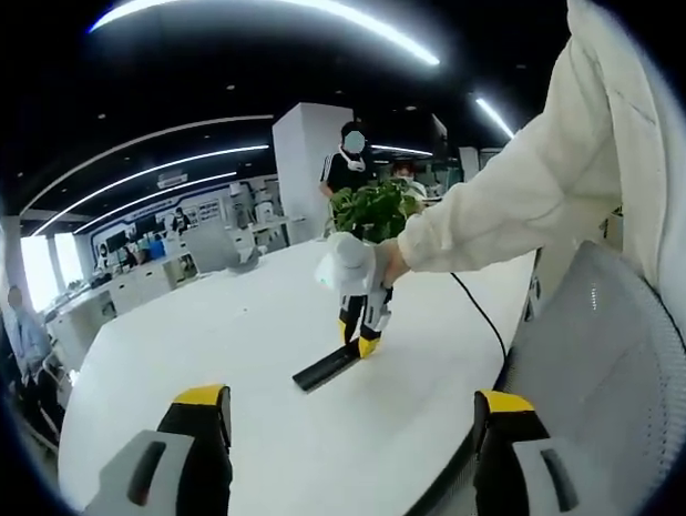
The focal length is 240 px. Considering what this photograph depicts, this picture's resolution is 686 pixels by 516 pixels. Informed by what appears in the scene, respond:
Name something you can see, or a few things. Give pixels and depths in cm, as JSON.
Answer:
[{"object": "remote", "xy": [330, 368], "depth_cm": 33.2}]

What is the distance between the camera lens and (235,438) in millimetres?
216

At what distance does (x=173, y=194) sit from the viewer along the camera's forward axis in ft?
14.492

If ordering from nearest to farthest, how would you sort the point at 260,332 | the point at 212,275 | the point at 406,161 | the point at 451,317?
the point at 451,317, the point at 260,332, the point at 212,275, the point at 406,161

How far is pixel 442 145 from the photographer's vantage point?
62.75 inches

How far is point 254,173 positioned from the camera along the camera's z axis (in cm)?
480.5

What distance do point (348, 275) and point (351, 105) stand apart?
373.6 centimetres

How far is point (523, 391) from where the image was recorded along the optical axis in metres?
0.204

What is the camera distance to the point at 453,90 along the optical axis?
2.491m

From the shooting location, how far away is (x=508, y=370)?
0.251 metres

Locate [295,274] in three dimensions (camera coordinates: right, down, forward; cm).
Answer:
(-17.2, 5.9, 83.3)

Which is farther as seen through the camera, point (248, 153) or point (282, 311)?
point (248, 153)

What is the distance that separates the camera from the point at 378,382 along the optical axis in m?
0.300

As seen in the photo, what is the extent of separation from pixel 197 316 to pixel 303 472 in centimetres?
59.3

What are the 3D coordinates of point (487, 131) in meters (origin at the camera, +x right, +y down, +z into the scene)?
(2.689, -2.491, 3.374)

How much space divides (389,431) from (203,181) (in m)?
5.957

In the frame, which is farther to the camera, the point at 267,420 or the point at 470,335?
the point at 470,335

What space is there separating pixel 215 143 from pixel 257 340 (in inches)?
174.82
